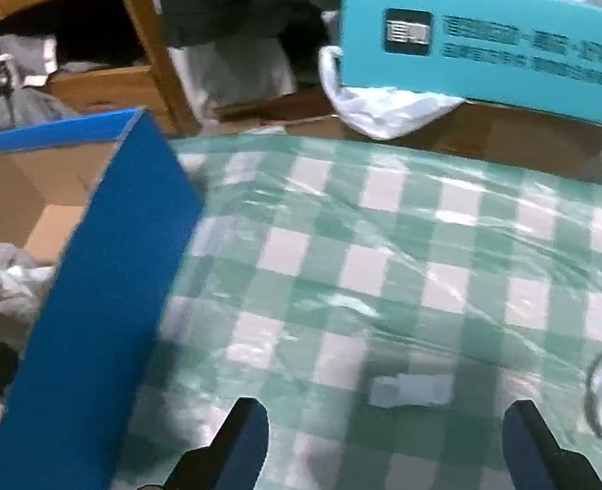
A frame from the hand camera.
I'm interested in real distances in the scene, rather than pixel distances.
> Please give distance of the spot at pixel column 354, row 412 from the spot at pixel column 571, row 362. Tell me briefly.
About 0.153 meters apart.
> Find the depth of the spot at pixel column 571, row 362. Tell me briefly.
0.263 meters from the camera.
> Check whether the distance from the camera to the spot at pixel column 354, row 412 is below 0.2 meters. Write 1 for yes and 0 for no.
0
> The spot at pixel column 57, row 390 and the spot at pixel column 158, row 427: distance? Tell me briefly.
0.082 meters
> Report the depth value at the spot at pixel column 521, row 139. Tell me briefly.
Estimated at 0.507 meters.
